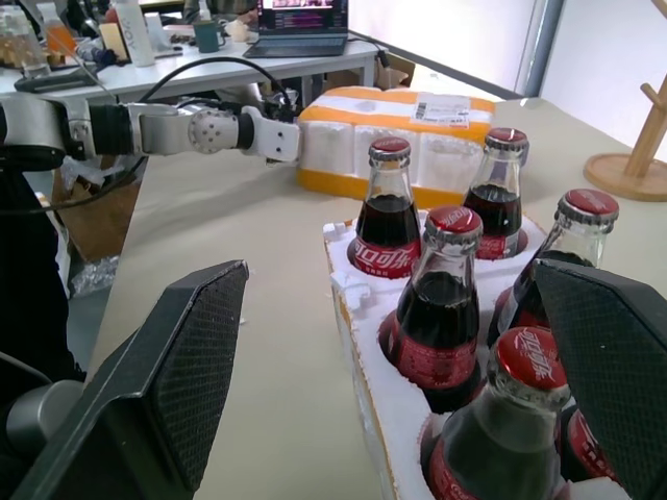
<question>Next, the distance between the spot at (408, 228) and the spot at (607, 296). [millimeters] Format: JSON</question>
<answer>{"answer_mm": 222}</answer>
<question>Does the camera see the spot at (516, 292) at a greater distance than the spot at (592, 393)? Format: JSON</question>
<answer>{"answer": true}</answer>
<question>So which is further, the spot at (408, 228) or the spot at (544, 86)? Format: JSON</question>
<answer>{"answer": "spot at (544, 86)"}</answer>
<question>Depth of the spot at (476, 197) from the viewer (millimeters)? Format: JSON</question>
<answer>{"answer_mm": 303}</answer>
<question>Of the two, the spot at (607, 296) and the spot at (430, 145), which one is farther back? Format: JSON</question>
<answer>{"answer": "spot at (430, 145)"}</answer>
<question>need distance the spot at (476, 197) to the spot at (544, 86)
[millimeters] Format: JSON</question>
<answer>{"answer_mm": 984}</answer>
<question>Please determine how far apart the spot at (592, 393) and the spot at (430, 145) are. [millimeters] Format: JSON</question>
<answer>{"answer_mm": 449}</answer>
